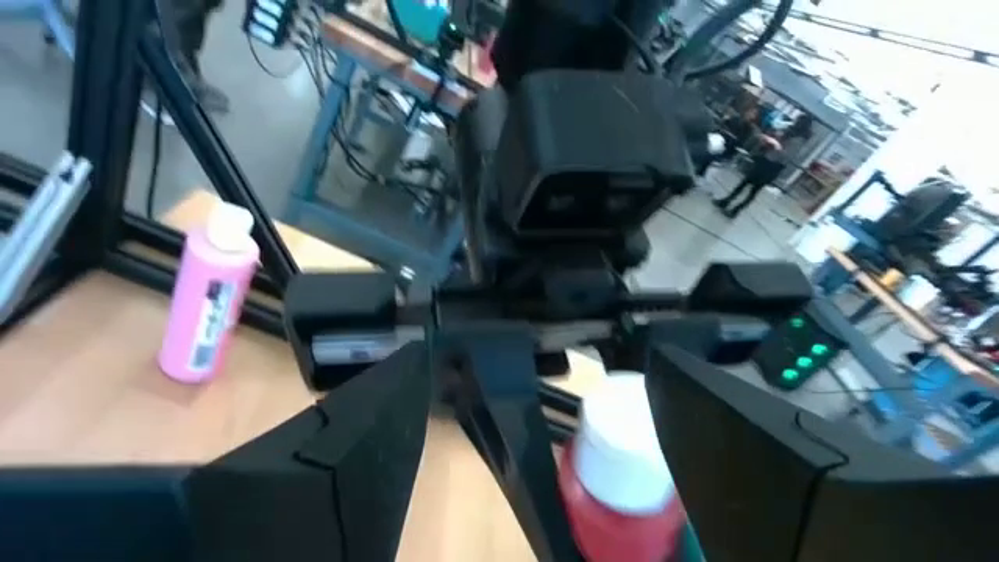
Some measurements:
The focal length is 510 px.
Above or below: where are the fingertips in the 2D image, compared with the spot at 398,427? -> Above.
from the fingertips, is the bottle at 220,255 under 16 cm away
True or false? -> False.
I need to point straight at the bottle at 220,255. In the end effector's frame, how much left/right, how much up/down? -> Left: 8.4 in / down: 2.3 in.
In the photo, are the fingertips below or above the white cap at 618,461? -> Above.
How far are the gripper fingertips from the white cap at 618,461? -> Around 1.1 in.
